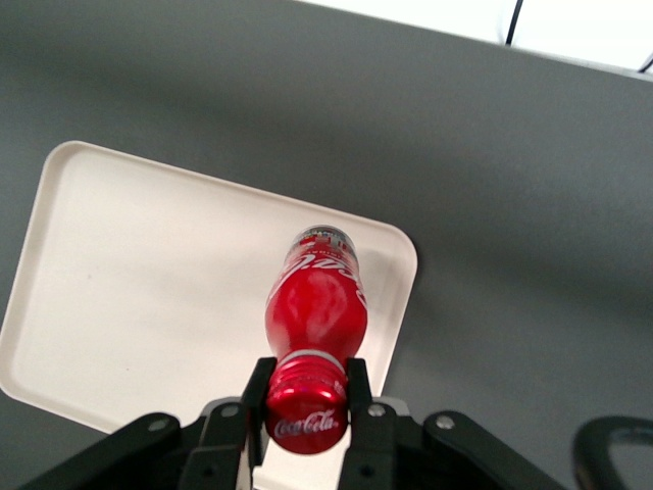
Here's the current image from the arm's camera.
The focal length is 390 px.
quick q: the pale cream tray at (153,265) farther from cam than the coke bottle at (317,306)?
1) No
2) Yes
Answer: 2
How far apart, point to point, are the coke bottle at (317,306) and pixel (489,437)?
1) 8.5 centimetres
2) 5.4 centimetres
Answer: 1
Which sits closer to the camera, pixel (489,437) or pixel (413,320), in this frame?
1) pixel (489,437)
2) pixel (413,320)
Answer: 1
